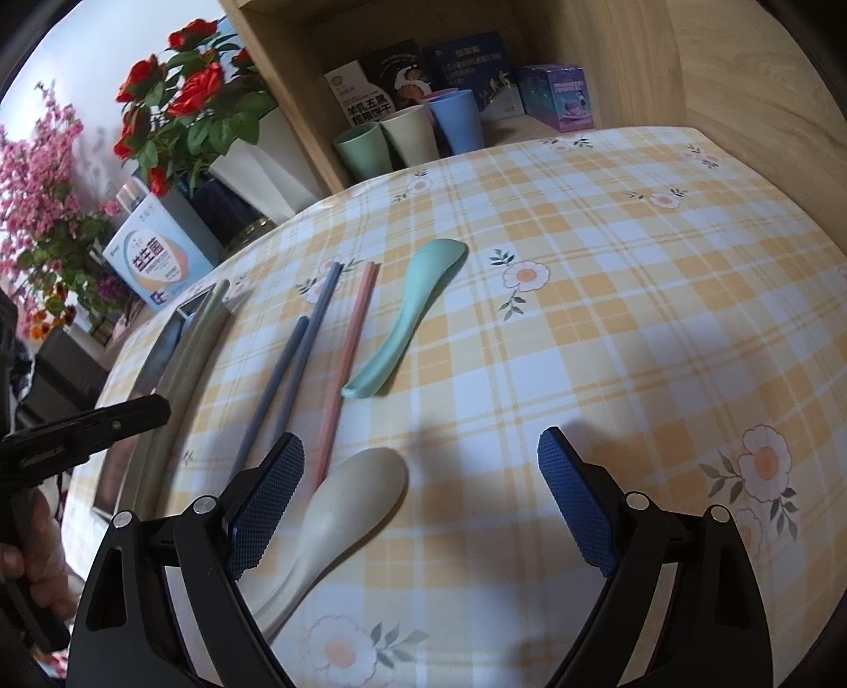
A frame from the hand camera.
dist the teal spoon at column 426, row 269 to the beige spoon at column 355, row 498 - 14.7 cm.
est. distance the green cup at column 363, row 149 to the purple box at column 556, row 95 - 30.8 cm.
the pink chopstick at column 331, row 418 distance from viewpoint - 18.4 cm.
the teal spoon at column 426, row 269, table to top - 1.7 cm.
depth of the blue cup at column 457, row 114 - 37.0 cm.
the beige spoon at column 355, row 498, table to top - 1.5 cm.
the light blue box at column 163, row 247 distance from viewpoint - 50.9 cm.
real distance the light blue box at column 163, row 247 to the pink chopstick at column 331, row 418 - 63.7 cm.
